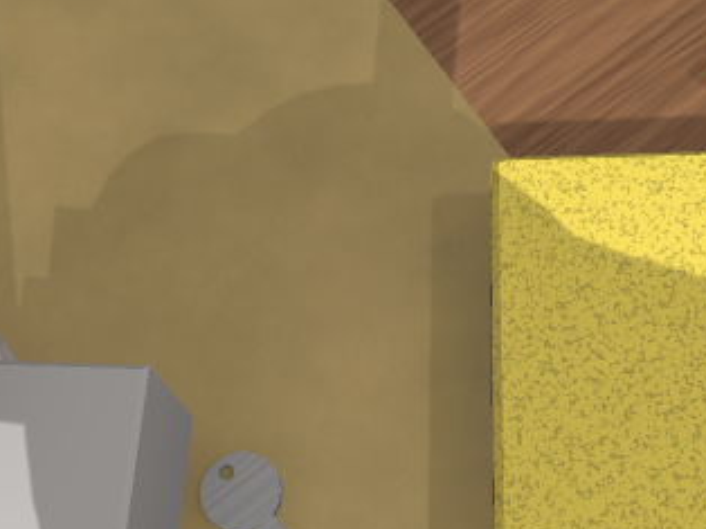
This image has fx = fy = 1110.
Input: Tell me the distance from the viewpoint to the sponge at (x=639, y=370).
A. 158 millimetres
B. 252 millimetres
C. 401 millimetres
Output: B
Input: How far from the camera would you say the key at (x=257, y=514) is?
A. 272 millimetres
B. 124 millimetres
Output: A
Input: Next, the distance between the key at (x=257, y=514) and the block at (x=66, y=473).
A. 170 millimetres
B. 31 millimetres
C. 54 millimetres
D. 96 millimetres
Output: C
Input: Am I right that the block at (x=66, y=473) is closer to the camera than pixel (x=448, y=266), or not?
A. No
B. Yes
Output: B
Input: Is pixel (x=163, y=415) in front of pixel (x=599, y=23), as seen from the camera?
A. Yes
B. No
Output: A
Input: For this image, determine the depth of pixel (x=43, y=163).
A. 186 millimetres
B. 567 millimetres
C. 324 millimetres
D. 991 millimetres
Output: C
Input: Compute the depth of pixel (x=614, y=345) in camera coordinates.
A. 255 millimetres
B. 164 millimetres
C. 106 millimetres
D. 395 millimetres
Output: A
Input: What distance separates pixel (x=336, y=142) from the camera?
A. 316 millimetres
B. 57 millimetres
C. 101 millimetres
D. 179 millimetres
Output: A
